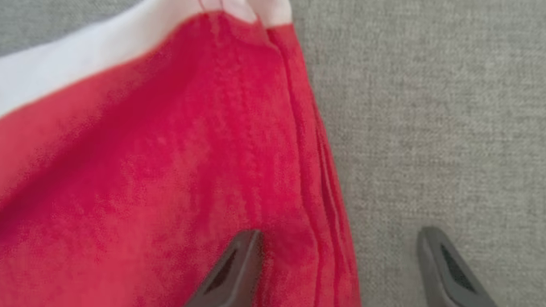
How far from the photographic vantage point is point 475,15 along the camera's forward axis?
11.9cm

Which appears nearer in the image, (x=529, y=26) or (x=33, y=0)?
(x=529, y=26)

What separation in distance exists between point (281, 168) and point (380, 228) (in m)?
0.03

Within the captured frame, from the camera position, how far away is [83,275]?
119mm

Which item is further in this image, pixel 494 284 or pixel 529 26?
pixel 529 26

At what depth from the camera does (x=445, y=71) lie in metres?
0.11

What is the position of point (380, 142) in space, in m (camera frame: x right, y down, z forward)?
(0.030, -0.004, 0.110)

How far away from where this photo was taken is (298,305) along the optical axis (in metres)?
0.10

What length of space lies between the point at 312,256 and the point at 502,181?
0.06 m

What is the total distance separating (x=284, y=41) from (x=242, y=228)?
0.06 metres

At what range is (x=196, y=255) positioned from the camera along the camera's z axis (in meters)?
0.11

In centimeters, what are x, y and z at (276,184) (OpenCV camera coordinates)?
(0.1, 0.9, 11.5)

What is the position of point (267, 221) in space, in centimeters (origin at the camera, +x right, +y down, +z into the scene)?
(-0.1, 1.9, 11.2)

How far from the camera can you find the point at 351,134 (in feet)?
0.37

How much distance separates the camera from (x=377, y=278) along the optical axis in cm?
9.7

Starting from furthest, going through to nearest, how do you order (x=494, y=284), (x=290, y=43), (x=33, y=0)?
1. (x=33, y=0)
2. (x=290, y=43)
3. (x=494, y=284)

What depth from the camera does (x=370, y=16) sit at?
0.13 meters

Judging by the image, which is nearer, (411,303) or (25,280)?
(411,303)

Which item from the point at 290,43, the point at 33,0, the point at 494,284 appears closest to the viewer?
the point at 494,284

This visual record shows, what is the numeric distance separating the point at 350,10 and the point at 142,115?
7.0cm

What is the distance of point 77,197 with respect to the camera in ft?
0.42

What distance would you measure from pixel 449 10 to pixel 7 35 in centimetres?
14.6
